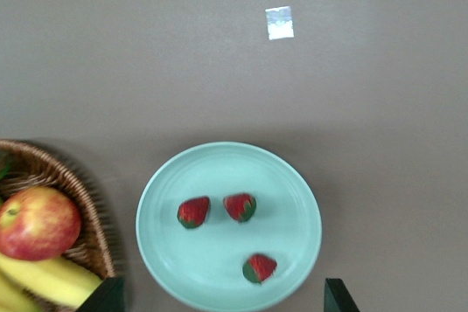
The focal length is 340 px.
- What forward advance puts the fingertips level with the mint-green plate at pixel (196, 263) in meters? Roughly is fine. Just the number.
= 0.22
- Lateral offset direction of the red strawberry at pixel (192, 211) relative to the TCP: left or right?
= left
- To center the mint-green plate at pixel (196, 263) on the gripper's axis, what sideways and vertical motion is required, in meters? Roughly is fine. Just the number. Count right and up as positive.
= (-0.05, -0.08)
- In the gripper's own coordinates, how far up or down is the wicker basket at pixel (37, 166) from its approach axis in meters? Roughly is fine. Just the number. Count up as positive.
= 0.04
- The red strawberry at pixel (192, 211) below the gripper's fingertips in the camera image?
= no
